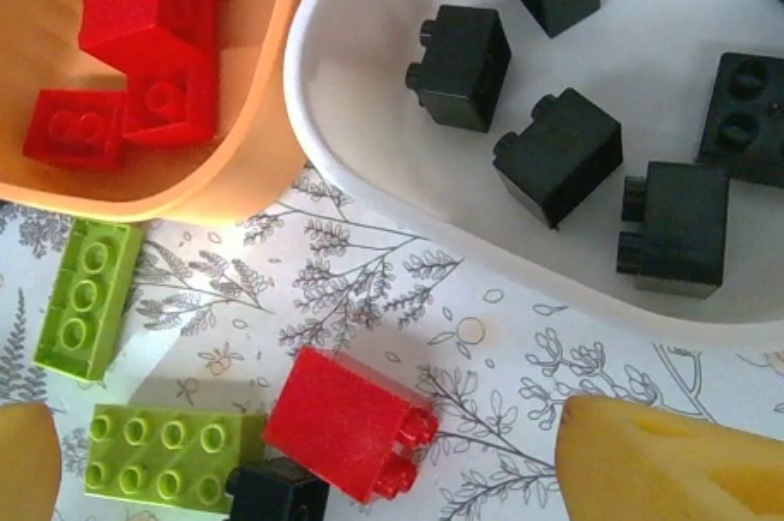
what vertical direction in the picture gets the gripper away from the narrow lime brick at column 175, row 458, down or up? Up.
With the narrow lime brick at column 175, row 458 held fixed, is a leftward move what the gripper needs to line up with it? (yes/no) Yes.
